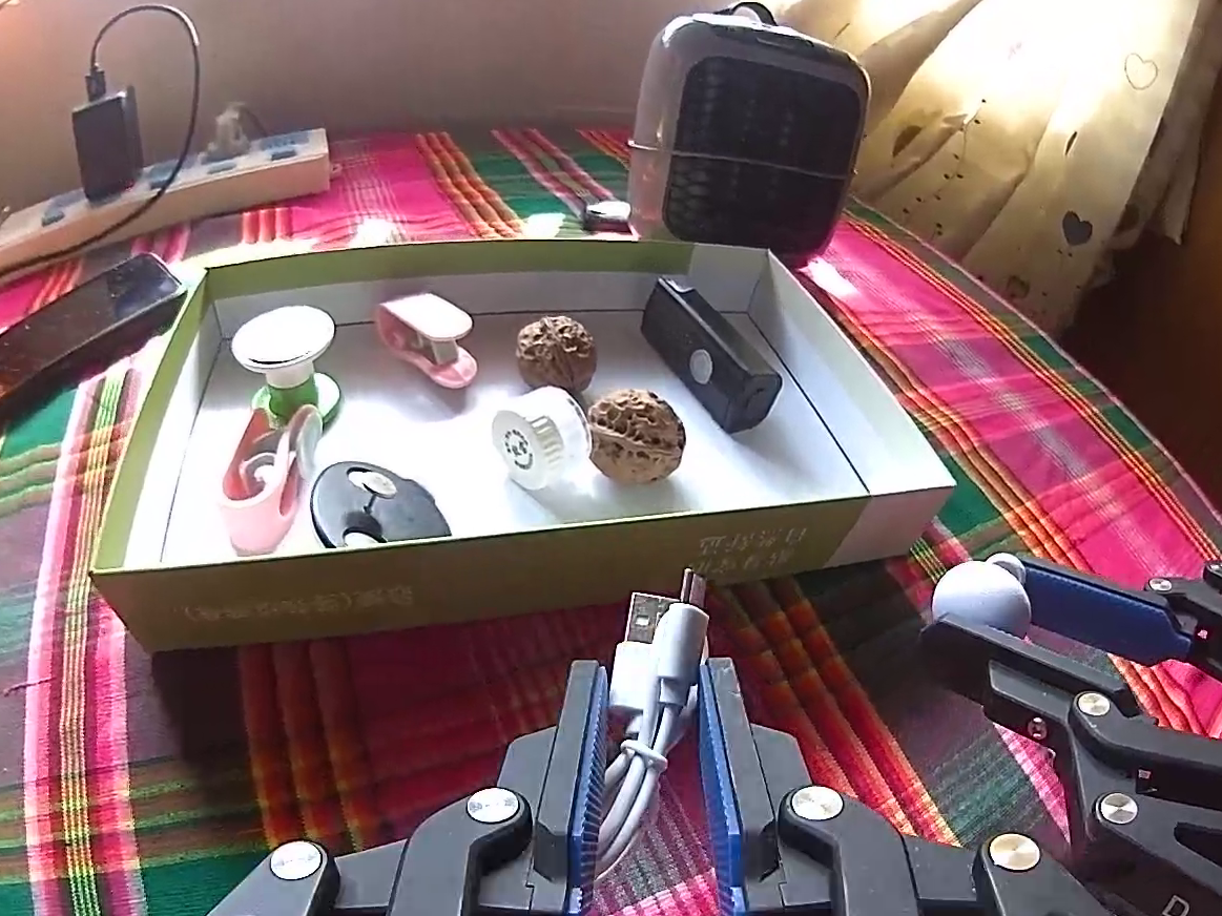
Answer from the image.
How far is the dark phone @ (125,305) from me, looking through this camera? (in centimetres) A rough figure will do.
21 cm.

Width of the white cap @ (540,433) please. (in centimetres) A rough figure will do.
3 cm.

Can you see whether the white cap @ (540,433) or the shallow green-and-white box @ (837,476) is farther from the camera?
The shallow green-and-white box.

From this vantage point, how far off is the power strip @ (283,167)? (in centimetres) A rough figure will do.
30 cm.

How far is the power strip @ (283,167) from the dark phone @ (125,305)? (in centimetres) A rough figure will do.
15 cm.

